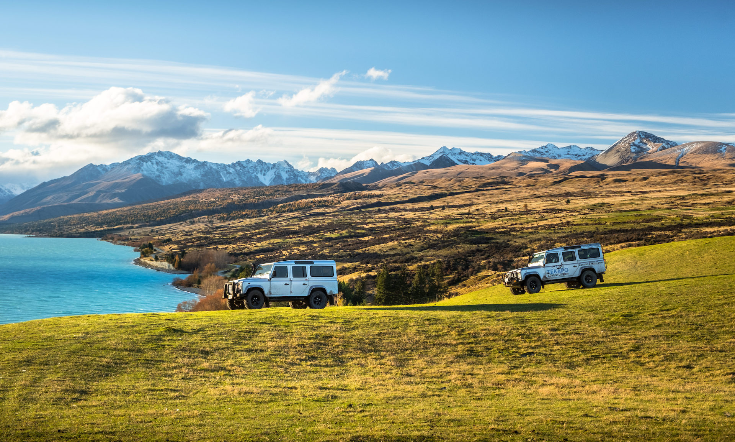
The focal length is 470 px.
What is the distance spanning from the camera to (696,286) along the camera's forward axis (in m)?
25.5

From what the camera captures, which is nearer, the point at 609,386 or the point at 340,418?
the point at 340,418

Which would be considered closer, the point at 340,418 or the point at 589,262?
the point at 340,418

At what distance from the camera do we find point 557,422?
11.3m

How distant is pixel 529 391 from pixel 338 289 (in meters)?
53.7

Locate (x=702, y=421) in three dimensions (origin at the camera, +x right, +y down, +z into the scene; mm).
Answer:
(7858, 4691, 11133)

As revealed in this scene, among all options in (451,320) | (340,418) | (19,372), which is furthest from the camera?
(451,320)

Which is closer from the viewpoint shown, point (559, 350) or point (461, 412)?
point (461, 412)

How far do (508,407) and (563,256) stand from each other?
19355 mm

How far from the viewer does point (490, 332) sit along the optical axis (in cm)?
2019

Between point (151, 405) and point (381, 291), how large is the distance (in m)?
51.7

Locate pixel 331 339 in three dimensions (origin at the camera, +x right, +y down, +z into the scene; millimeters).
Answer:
(-1487, 4863, 19500)

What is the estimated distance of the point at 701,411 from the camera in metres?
12.0

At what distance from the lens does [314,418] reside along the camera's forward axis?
11.7 meters

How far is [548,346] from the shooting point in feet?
61.5

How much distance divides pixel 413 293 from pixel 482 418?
55.2 m

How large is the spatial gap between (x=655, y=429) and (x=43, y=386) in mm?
15716

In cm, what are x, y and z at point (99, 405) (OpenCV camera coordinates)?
(-690, 473, 1221)

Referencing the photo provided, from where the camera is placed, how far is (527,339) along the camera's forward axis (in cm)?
1948

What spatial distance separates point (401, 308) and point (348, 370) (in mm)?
10054

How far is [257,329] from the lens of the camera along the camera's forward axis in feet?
67.0

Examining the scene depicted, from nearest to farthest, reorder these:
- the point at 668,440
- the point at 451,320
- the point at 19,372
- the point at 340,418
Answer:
the point at 668,440 < the point at 340,418 < the point at 19,372 < the point at 451,320

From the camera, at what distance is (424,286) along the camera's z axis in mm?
67938
